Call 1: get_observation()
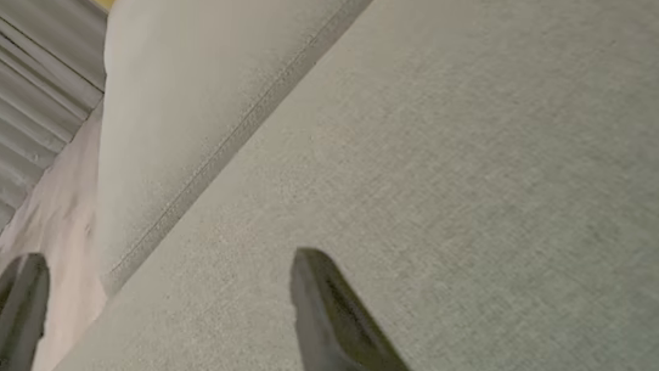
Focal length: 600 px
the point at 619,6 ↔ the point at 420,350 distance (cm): 14.8
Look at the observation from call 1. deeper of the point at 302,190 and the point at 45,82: point at 45,82
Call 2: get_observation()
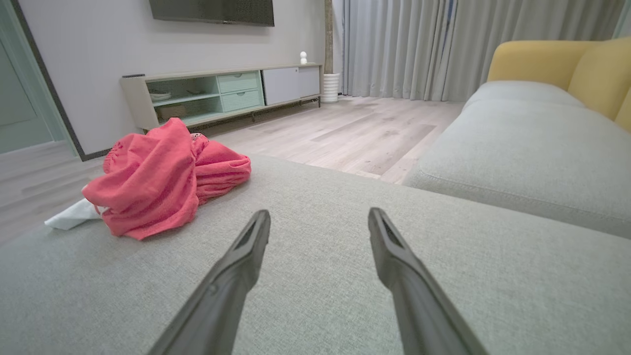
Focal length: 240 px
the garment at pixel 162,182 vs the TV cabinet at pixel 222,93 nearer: garment
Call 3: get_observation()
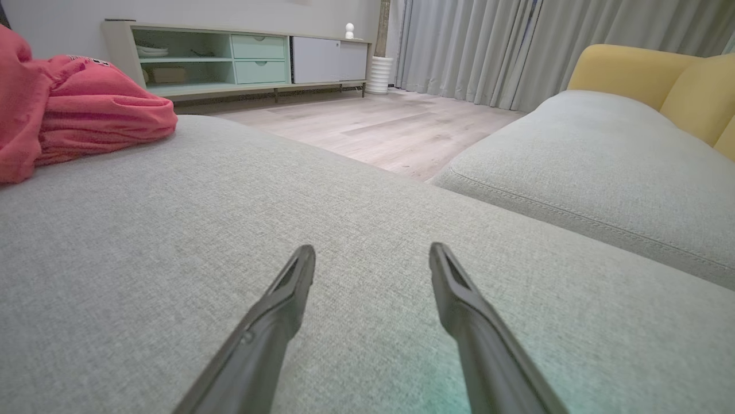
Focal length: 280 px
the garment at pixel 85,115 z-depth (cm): 24.1
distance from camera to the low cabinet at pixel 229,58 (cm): 177.9
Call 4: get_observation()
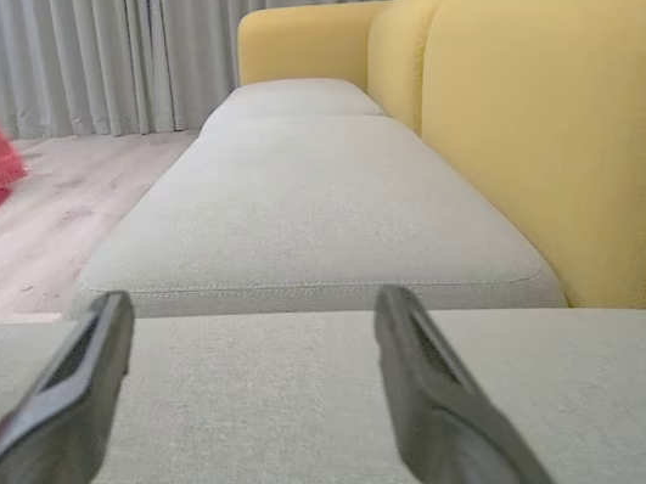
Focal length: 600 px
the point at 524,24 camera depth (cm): 88.3
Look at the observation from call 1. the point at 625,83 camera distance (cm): 23.2
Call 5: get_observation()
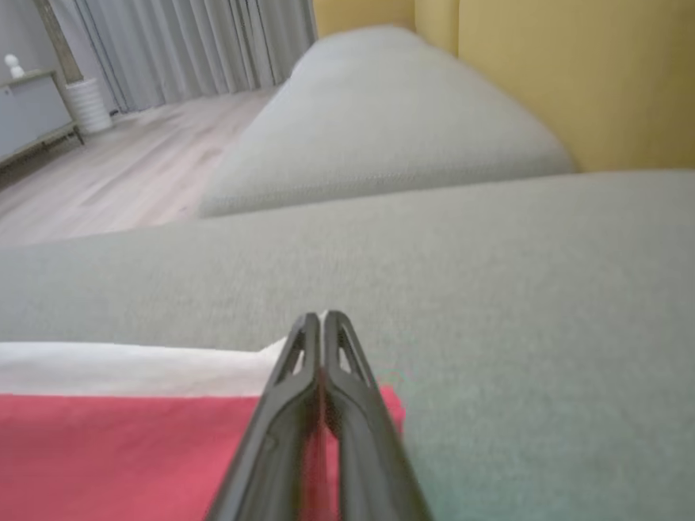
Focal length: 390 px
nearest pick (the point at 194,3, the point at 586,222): point at 586,222
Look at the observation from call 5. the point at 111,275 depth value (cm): 31.4
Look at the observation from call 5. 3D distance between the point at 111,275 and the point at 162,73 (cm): 380.6
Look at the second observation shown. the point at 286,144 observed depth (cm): 181.7
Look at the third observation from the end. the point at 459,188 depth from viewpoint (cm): 42.5
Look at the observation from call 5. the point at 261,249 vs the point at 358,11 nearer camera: point at 261,249
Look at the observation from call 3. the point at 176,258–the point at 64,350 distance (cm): 5.6
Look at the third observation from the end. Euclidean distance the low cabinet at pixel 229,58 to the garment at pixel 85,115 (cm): 193.7
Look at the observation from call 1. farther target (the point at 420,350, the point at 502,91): point at 502,91
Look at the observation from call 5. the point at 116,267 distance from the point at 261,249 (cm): 13.2
